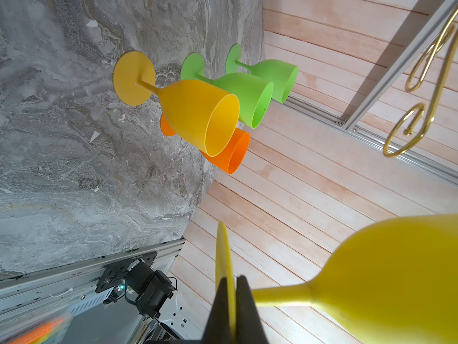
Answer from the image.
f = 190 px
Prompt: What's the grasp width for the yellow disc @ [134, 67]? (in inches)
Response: 2.6 in

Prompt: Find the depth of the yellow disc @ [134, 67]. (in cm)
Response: 27.9 cm

